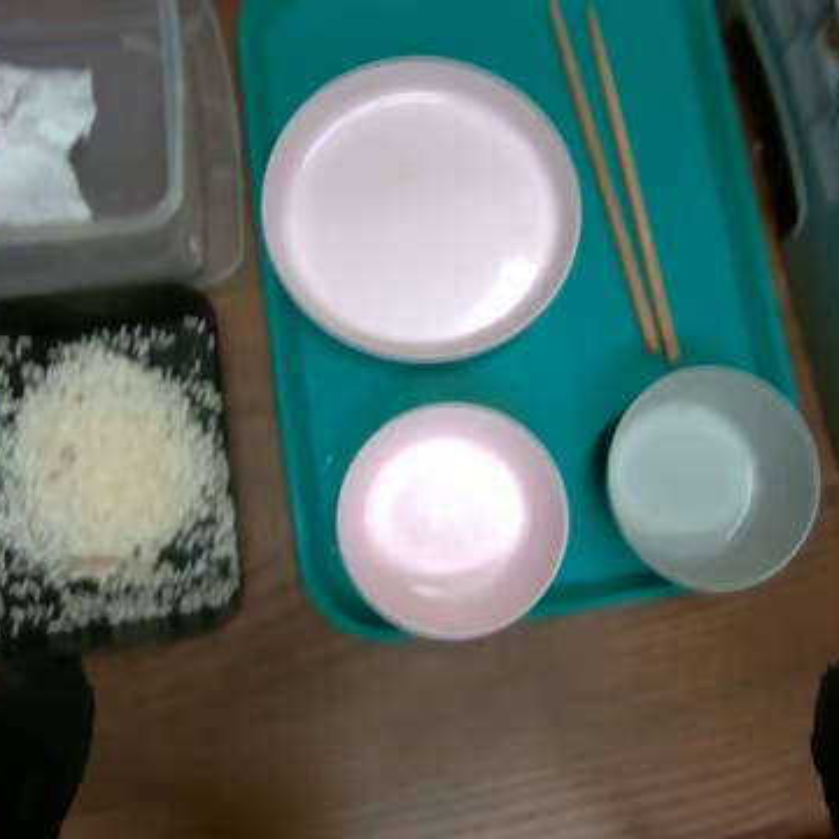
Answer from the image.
[request] Between the plate seen at (420, 182) and the pale pink bowl seen at (450, 516), which one is actually bigger?
[reply] the plate
[request] Which direction, right or left, would a robot push the plate seen at (420, 182) to get it to the thin wooden chopstick seen at (632, 283)?
[reply] right
[request] In the picture, does the path from the plate seen at (420, 182) to the pale pink bowl seen at (450, 516) go down or up?
[reply] down
[request] To get to the pale pink bowl seen at (450, 516), must the thin wooden chopstick seen at (632, 283) move right or left in the picture?
[reply] left
[request] Using the pale pink bowl seen at (450, 516) as the anchor, which vertical direction in the image is the thin wooden chopstick seen at (632, 283)? Answer up or down.
[reply] up
